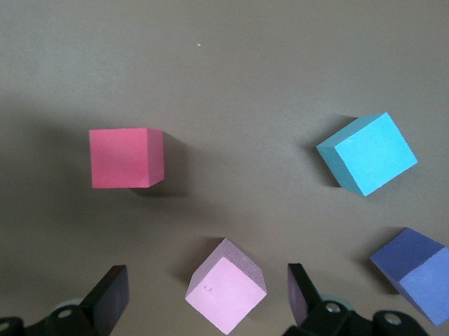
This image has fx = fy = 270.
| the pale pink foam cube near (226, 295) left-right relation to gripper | right |
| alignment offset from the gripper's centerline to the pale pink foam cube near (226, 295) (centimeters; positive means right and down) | [1, 8] |
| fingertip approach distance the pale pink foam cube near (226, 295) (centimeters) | 10 |
